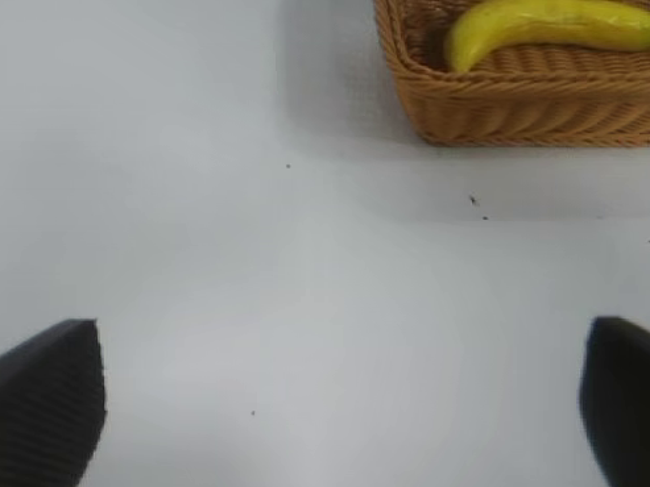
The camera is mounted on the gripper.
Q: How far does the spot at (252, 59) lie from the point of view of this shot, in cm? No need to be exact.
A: 47 cm
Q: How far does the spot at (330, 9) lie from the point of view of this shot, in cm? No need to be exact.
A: 51 cm
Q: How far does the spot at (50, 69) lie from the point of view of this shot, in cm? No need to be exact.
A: 46 cm
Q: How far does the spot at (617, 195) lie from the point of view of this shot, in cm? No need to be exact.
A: 41 cm
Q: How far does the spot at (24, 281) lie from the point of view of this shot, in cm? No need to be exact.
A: 37 cm
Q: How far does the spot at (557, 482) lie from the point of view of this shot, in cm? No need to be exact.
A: 31 cm
